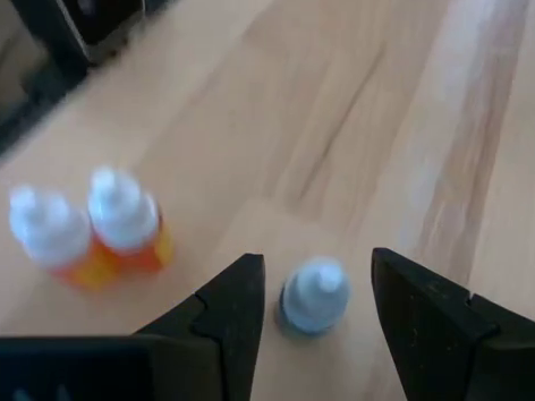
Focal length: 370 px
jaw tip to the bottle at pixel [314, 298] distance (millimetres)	12
